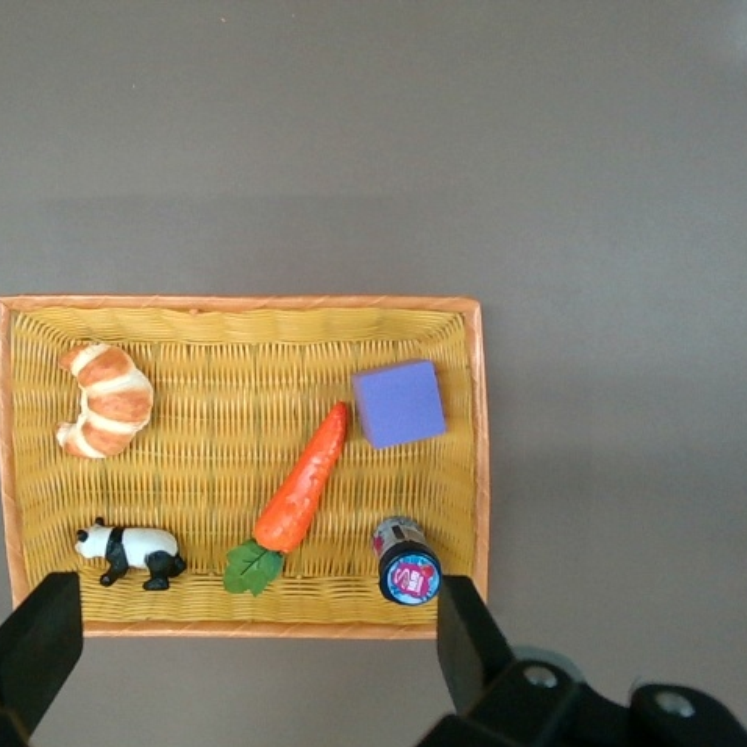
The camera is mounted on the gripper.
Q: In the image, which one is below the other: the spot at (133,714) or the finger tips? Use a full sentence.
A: In the image, the spot at (133,714) is below the finger tips.
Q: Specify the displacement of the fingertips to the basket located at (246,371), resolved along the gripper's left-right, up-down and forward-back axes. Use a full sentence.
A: Your fingertips get to the basket if you move the hand 0.037 metres left, 0.038 metres up and 0.390 metres forward.
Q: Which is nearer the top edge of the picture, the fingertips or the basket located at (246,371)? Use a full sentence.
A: The basket located at (246,371) is nearer the top of the picture than the fingertips.
